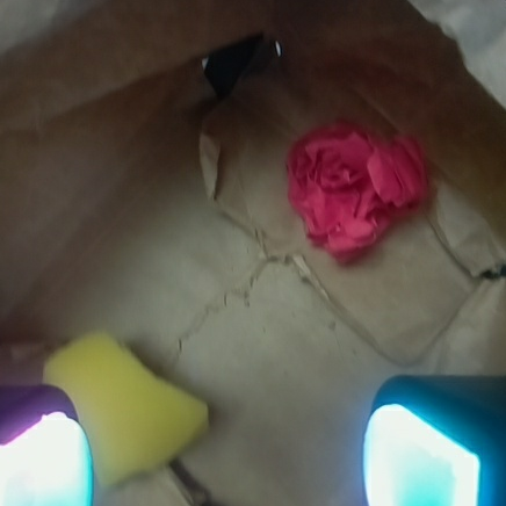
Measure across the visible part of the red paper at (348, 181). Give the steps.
Real size ≈ 5.6 cm
Endpoints: (304, 220), (401, 135)
Apparent size = √((401 - 304)² + (220 - 135)²) = 129 px
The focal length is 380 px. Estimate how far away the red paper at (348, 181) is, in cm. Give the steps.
Distance = focal length · real size / apparent size = 380 · 5.6 / 129 = 16.5 cm
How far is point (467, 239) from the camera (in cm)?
17.4
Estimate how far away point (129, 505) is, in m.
0.173
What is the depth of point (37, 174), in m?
0.164
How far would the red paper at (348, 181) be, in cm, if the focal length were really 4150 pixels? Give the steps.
Distance = focal length · real size / apparent size = 4150 · 5.6 / 129 = 180.2 cm
